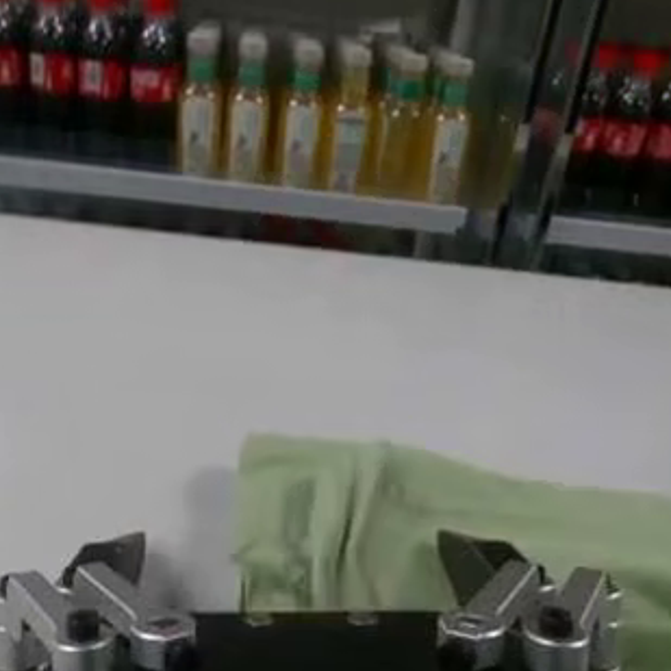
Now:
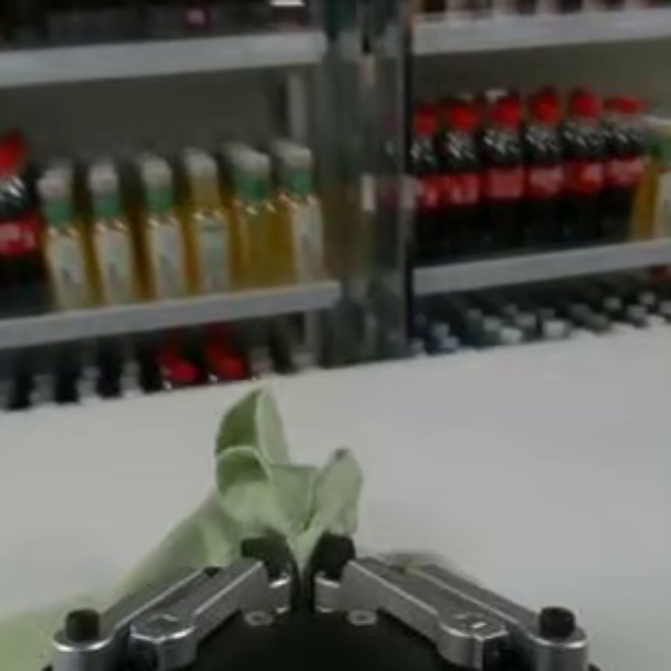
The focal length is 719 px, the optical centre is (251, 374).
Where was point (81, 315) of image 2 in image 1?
[200, 182]
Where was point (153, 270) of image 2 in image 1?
[282, 152]
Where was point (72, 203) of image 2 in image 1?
[217, 63]
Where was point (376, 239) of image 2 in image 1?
[519, 176]
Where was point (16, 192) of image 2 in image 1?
[164, 40]
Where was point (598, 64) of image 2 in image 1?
out of view
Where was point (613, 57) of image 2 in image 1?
out of view
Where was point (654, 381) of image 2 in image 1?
out of view
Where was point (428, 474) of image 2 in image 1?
[561, 378]
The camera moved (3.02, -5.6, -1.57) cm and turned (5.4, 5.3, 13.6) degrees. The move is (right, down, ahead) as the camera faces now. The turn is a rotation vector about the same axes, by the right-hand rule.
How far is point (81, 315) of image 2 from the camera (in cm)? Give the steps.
Match in image 1: (200, 182)
Lens distortion: small
Corrected for the turn = (200, 182) rotated by (-5.4, -5.3, -13.6) degrees = (99, 275)
Shift in y = 275 - 315 = -40 px
Pixels from centre = 275 - 374 = -99 px
Depth = (focal length * move down - pixels from centre * move ahead) / shift = (719 * (-5.6) - (-99) * (-1.57)) / (-40) = (-4026.4 - 155.43) / (-40) = -4181.83 / (-40) = 104.5 cm
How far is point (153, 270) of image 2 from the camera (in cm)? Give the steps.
Match in image 1: (282, 152)
Lens distortion: small
Corrected for the turn = (282, 152) rotated by (-5.4, -5.3, -13.6) degrees = (172, 230)
Shift in y = 230 - 270 = -40 px
Pixels from centre = 230 - 374 = -144 px
Depth = (focal length * move down - pixels from centre * move ahead) / shift = (719 * (-5.6) - (-144) * (-1.57)) / (-40) = (-4026.4 - 226.08) / (-40) = -4252.48 / (-40) = 106.3 cm
